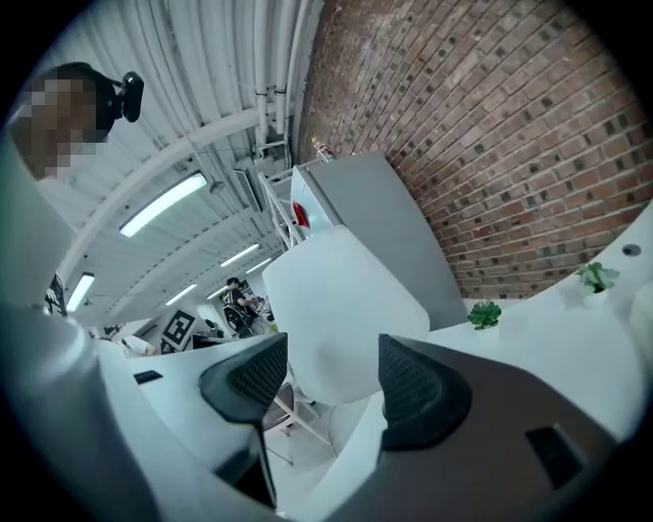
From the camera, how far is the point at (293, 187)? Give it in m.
0.767 m
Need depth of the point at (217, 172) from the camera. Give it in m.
1.754 m
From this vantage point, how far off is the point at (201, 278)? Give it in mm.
4119 mm
